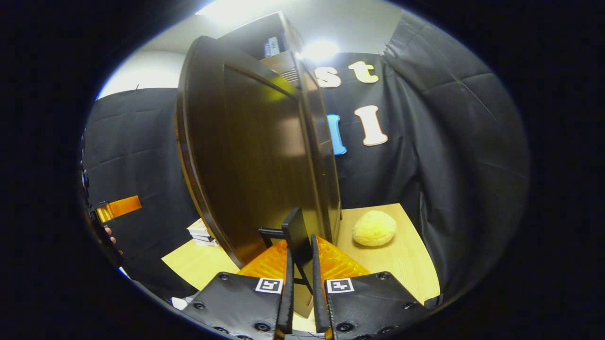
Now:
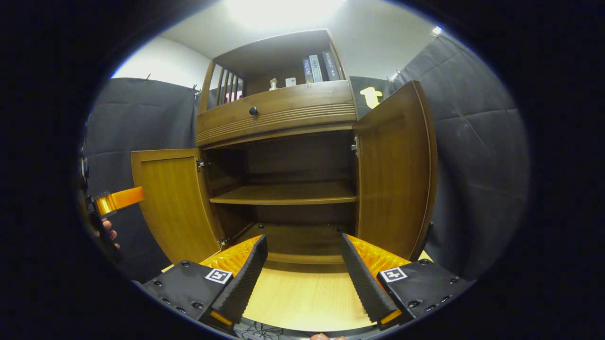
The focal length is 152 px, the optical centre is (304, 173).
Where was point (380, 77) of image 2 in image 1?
[370, 52]
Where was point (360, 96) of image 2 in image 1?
[348, 70]
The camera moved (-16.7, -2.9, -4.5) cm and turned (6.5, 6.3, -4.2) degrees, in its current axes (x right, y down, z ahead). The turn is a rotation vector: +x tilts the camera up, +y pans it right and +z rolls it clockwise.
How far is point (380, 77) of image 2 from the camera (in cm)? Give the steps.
Same point in image 1: (370, 52)
Lens distortion: too large to triangulate
Estimated depth: about 106.9 cm
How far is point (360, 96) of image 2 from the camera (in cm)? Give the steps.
Same point in image 1: (348, 70)
Lens distortion: too large to triangulate
Estimated depth: about 109.1 cm
